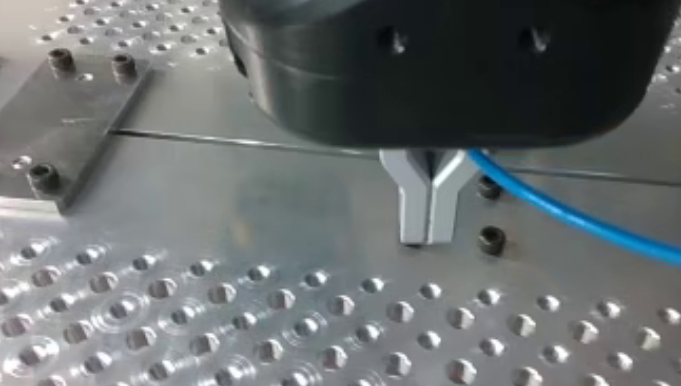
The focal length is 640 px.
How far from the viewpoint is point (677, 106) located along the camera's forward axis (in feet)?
0.976

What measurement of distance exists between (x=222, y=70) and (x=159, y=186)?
0.280 feet

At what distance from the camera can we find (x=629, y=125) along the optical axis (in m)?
0.287

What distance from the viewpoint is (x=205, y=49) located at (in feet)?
1.095

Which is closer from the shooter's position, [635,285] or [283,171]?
[635,285]

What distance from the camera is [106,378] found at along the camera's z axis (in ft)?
0.642

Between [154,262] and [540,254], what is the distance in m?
0.138

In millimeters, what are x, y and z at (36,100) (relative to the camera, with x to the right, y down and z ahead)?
(-133, -41, 292)

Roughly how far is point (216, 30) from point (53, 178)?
0.441 feet

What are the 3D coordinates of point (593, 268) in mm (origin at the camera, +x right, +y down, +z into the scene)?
(91, 27, 225)

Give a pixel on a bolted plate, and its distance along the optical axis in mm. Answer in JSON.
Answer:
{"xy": [43, 136], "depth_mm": 274}

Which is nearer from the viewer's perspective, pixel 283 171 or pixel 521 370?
pixel 521 370

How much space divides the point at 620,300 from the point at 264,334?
0.397ft

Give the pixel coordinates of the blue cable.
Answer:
(612, 237)

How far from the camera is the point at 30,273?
226 millimetres

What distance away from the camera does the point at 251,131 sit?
28.3 centimetres

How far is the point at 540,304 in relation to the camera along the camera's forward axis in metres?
0.214

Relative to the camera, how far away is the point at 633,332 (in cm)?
20.5

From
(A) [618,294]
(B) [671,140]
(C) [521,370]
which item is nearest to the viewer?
(C) [521,370]
